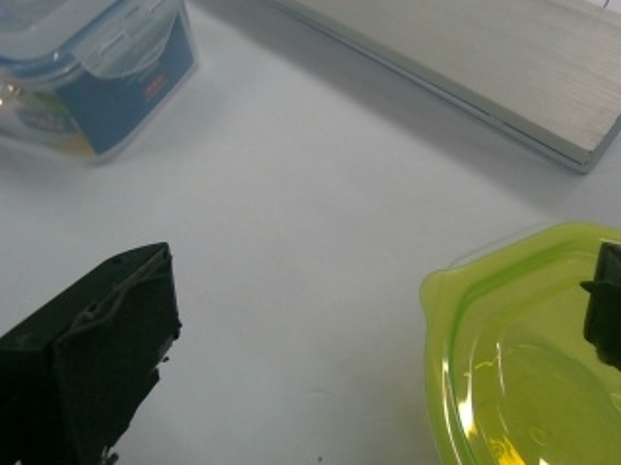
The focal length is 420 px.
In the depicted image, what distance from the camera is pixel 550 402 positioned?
162 millimetres

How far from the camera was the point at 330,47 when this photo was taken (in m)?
0.300

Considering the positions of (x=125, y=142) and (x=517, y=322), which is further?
(x=125, y=142)

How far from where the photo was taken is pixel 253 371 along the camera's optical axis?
0.177 meters

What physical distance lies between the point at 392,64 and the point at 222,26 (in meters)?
0.137

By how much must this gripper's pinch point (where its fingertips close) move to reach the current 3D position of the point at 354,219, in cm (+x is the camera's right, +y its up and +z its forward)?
(0.5, 1.3, 10.5)

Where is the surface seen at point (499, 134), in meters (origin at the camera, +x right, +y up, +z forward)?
(0.113, 0.059, 0.243)

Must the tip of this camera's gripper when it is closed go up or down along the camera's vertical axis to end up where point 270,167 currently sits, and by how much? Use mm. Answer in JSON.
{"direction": "up", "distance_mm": 43}

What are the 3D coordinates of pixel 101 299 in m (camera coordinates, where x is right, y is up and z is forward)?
(-0.033, -0.011, 0.070)

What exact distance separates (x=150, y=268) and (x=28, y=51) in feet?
0.573

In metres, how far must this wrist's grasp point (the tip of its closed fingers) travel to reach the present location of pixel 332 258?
0.093

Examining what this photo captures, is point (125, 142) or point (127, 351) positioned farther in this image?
point (125, 142)

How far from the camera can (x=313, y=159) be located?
24.1 cm

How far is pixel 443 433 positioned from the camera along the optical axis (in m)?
0.155

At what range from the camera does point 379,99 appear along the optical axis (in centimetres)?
26.6

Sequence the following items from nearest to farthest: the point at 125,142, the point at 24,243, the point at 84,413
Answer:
the point at 84,413
the point at 24,243
the point at 125,142

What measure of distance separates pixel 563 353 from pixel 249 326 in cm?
13.6

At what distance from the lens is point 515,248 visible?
196mm

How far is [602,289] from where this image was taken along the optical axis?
0.261ft

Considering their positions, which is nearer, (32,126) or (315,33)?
(32,126)

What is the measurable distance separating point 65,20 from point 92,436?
212 millimetres

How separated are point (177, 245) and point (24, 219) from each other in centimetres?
8.5

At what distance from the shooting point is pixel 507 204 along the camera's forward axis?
0.705 ft

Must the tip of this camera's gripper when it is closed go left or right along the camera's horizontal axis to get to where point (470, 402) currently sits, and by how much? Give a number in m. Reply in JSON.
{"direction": "right", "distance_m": 0.046}

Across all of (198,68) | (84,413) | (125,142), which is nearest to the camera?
(84,413)

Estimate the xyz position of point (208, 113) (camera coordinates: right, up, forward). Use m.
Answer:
(-0.063, 0.075, 0.269)

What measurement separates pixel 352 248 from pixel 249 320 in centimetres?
5.9
